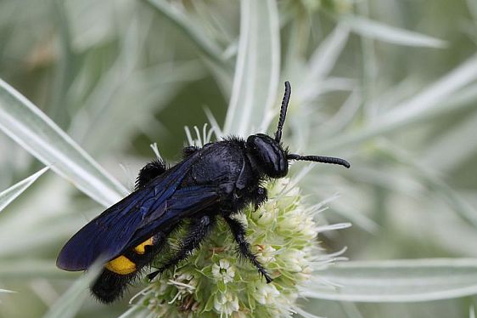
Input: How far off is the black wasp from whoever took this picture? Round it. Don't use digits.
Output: nine centimetres
